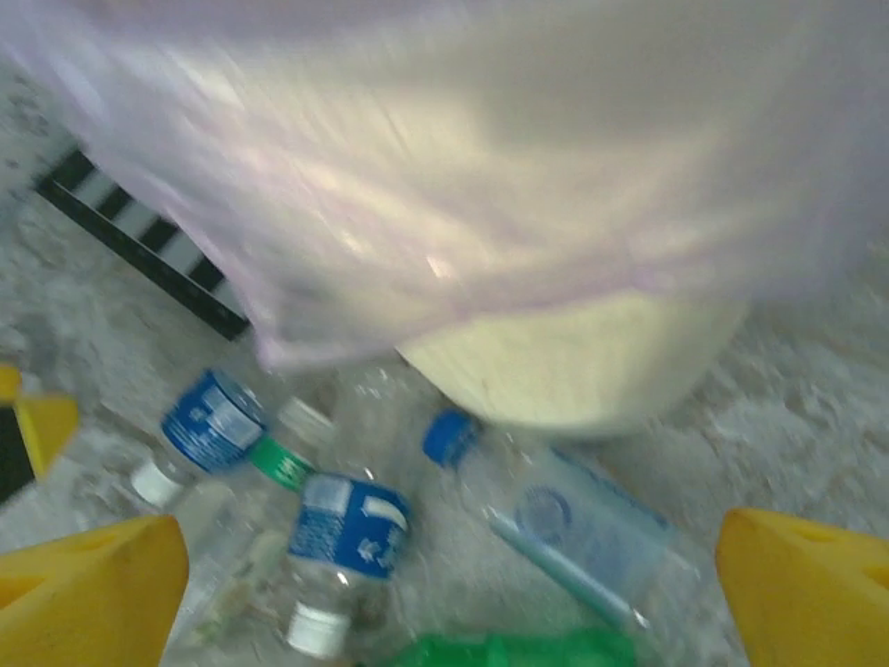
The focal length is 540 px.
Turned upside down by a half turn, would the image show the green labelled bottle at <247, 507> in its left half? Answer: No.
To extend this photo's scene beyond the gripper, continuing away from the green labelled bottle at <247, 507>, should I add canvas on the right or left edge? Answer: Right.
